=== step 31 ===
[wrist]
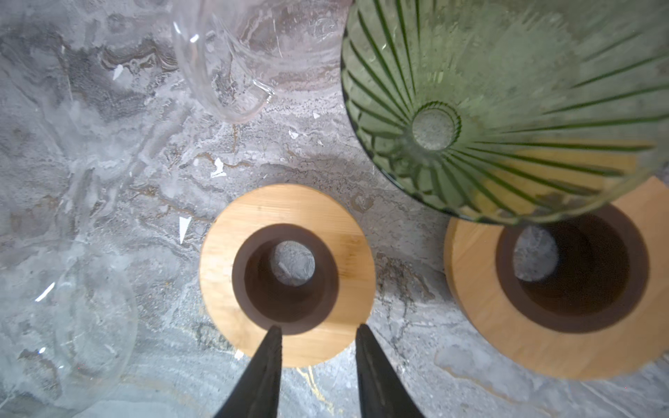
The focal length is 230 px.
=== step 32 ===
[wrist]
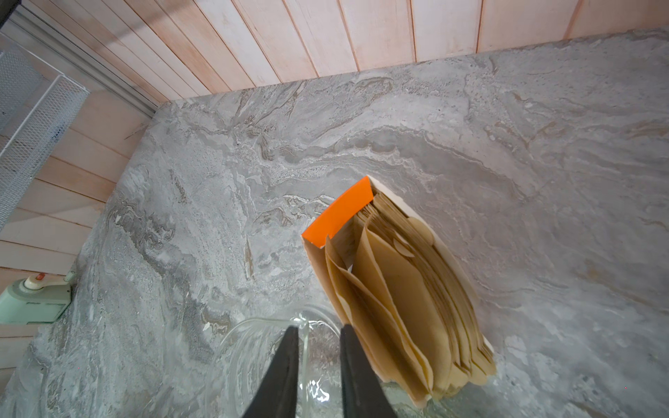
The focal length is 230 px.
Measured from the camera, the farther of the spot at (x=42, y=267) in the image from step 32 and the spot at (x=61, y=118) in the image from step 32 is the spot at (x=42, y=267) in the image from step 32.
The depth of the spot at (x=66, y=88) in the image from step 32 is 456 mm.
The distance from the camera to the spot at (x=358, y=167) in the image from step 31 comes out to 152 mm.
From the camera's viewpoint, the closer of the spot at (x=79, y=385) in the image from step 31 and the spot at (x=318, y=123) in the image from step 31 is the spot at (x=318, y=123) in the image from step 31.
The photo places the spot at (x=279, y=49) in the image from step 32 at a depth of 355 mm.
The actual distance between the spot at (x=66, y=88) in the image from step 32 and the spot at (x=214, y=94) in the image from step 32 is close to 270 mm.
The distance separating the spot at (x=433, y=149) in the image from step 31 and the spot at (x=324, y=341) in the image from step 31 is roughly 123 mm.
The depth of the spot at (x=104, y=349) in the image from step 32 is 374 mm.
